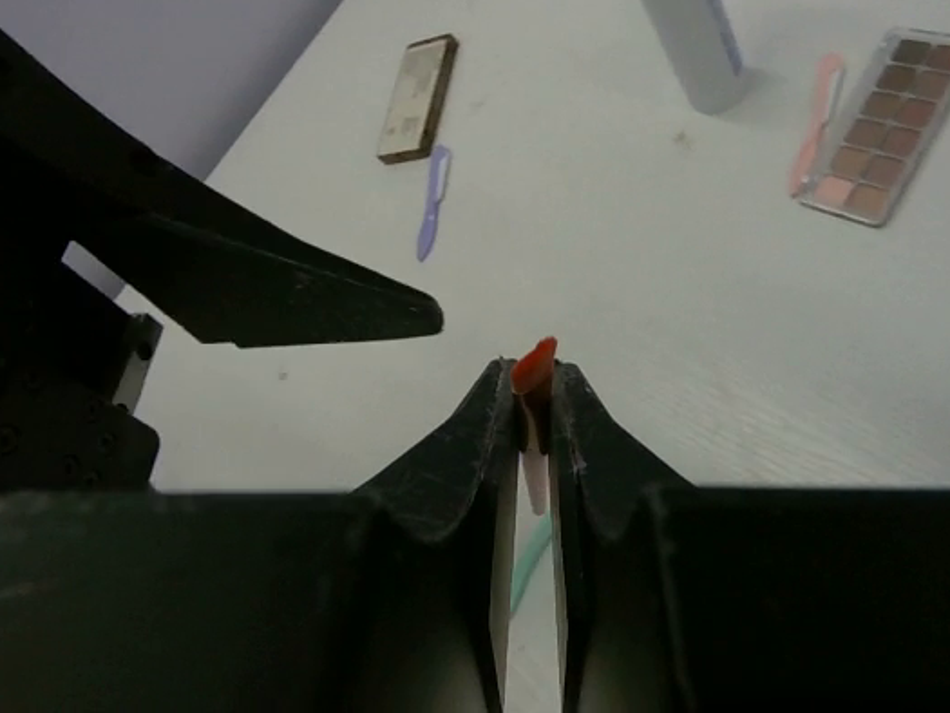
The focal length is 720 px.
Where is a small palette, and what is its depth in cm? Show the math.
Location: (874, 147)
Opposite edges: (849, 100), (928, 144)
Apparent size = sqrt((928 - 849)^2 + (144 - 100)^2) = 90 px
True size: about 5.5 cm
Depth = focal length * true size / apparent size = 720 * 5.5 / 90 = 44.0 cm
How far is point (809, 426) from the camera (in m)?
0.370
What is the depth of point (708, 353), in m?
0.413
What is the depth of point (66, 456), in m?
0.157
